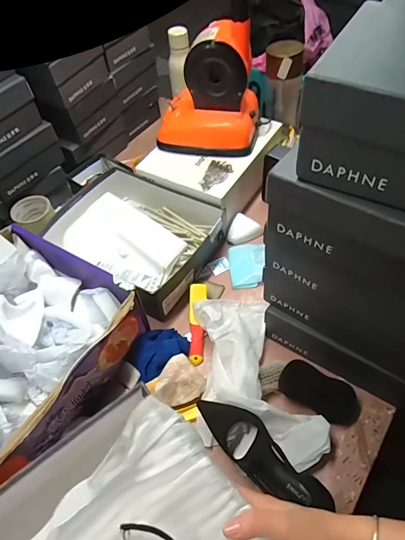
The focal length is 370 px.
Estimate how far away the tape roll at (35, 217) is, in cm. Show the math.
Edges: (14, 203), (47, 226)
True size ≈ 8.8 cm
Size in the image = √((47 − 14)² + (226 − 203)²) = 40 px
Depth = focal length × true size / size in the image = 370 × 8.8 / 40 = 81.4 cm
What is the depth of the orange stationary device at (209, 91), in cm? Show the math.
Edges: (214, 20), (214, 157)
True size ≈ 28.3 cm
Size in the image = 157 − 20 = 137 px
Depth = focal length × true size / size in the image = 370 × 28.3 / 137 = 76.4 cm
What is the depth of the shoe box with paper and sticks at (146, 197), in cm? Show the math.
Edges: (78, 192), (195, 279)
True size ≈ 31.1 cm
Size in the image = √((195 − 78)² + (279 − 192)²) = 146 px
Depth = focal length × true size / size in the image = 370 × 31.1 / 146 = 78.8 cm
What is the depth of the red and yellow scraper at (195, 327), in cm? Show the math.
Edges: (199, 283), (194, 365)
True size ≈ 15.8 cm
Size in the image = √((199 − 194)² + (365 − 283)²) = 82 px
Depth = focal length × true size / size in the image = 370 × 15.8 / 82 = 71.3 cm
